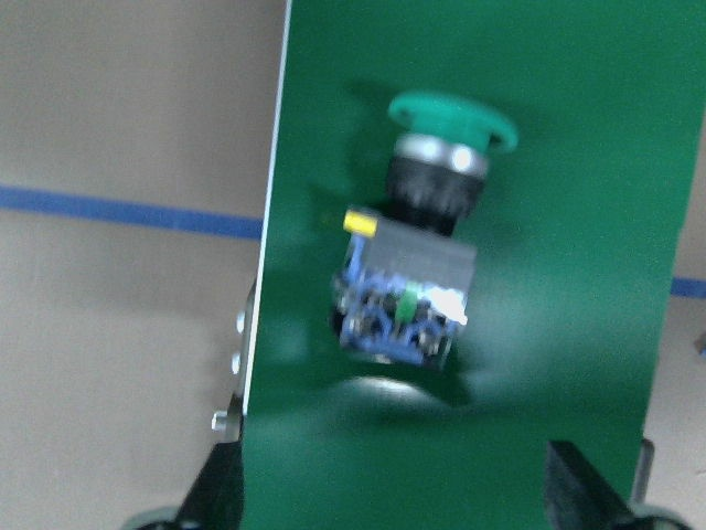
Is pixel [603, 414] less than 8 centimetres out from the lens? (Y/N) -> N.
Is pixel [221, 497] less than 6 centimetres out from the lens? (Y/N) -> N.
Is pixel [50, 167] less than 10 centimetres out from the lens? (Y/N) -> N.
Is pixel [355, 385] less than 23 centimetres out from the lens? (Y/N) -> Y.
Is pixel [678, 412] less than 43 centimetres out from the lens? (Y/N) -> Y.
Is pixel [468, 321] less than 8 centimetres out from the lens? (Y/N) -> N.
